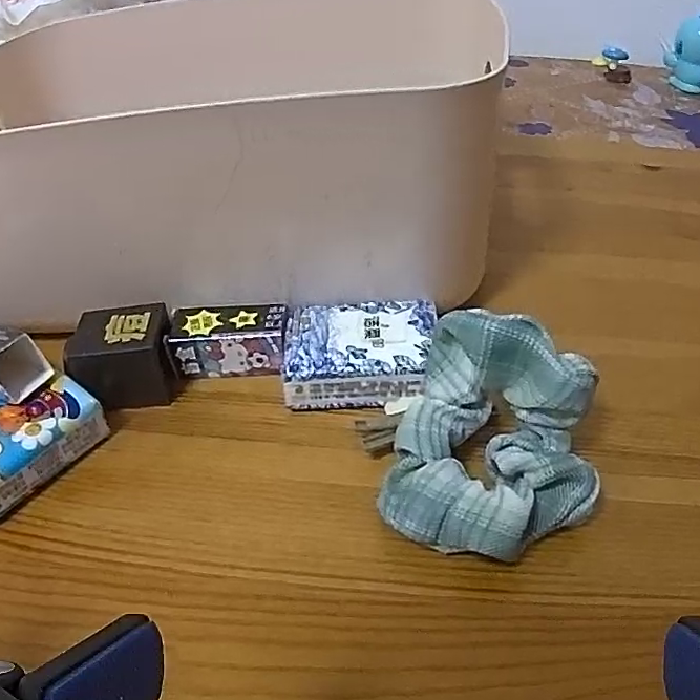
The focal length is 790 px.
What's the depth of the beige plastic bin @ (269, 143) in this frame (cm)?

27.8 centimetres

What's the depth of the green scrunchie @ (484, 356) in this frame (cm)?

27.2 centimetres

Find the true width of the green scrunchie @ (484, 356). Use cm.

6.6 centimetres

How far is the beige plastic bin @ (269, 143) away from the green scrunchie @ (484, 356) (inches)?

4.5 inches

